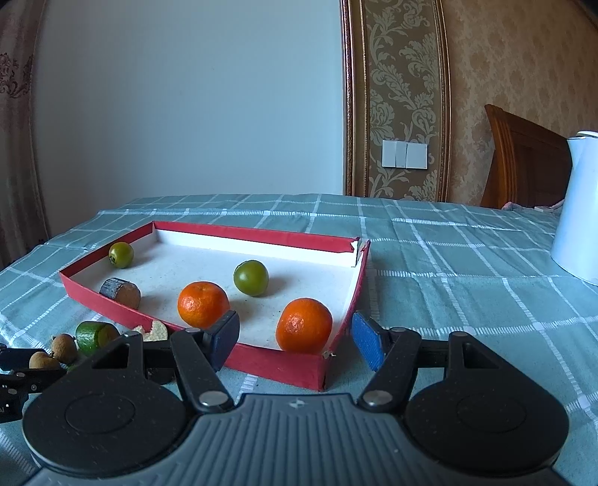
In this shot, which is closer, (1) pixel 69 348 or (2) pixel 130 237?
(1) pixel 69 348

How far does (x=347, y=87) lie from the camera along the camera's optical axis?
738 mm

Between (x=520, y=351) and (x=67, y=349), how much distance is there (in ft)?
1.29

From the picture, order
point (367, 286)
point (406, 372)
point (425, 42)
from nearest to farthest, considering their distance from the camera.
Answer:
point (406, 372)
point (367, 286)
point (425, 42)

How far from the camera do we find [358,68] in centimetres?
72.2

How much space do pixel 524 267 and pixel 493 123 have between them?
0.87 m

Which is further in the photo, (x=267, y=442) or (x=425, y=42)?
(x=425, y=42)

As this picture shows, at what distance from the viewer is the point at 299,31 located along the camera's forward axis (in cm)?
71.6

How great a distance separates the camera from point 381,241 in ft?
1.32

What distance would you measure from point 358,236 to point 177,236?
0.28m

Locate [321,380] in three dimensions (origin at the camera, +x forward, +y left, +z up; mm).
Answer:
(163, -16, -83)

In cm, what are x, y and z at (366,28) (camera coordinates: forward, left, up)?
(67.2, -22.6, 71.1)

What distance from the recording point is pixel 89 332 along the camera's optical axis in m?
0.17

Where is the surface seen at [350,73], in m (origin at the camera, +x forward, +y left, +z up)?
(0.723, -0.164, 0.537)

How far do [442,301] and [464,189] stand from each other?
94.8 centimetres

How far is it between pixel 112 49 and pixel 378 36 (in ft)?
3.10

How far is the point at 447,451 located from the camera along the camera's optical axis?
0.118 ft

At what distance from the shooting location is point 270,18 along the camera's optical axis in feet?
2.26

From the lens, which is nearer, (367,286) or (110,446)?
(110,446)

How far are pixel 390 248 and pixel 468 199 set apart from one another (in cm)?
87.4

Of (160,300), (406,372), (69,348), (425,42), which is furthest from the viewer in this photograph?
(425,42)

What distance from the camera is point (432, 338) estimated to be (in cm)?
20.7

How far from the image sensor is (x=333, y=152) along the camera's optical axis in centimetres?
89.4
